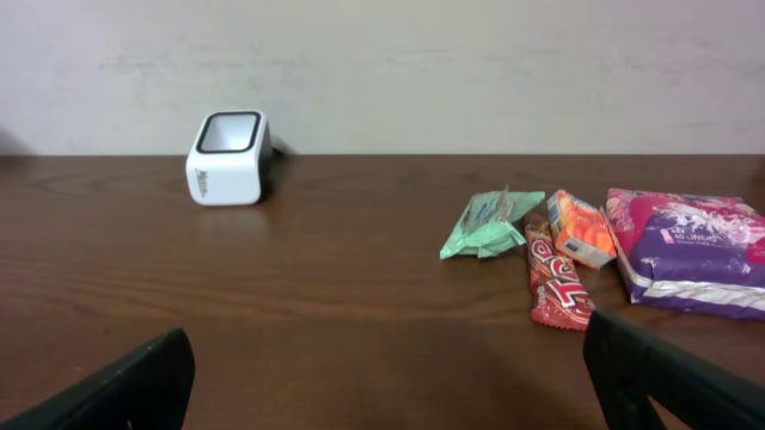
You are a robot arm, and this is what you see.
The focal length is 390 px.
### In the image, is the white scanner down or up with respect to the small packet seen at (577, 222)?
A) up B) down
A

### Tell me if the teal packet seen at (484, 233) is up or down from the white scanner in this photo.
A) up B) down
B

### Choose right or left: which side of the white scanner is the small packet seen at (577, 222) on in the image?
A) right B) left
A

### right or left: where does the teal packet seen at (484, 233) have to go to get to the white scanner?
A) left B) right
A

